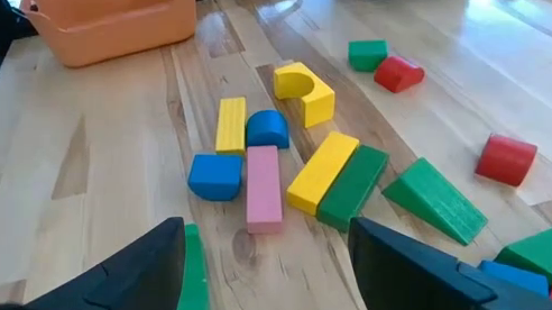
Suppose the image were accidentally flipped horizontally. Would the pink bar then show up to the left or right of the small red block seen at (507, 153)?
=> Right.
If the camera had to dodge the small red block seen at (507, 153), which way should it dodge, left or right?
=> Left.
Viewed upside down, would the yellow arch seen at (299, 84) look lower in the photo than the pink bar?
=> Yes.
